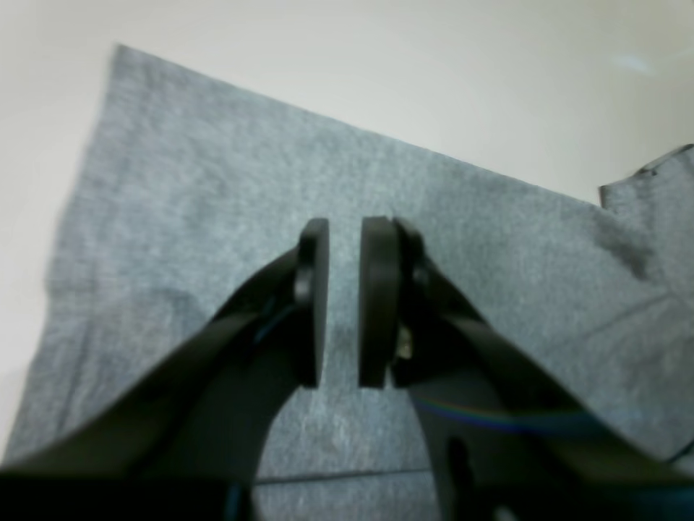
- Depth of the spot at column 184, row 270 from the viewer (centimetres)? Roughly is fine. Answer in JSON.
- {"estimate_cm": 21}
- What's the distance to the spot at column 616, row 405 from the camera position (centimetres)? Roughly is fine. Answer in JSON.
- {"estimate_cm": 30}
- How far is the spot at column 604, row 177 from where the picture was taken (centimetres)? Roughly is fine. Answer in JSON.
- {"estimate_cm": 34}
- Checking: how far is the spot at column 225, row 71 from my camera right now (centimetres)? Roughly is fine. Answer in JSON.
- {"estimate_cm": 23}
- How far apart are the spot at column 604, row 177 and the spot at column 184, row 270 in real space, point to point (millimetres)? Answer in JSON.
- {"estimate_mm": 348}
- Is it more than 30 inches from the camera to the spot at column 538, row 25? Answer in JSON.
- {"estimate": false}
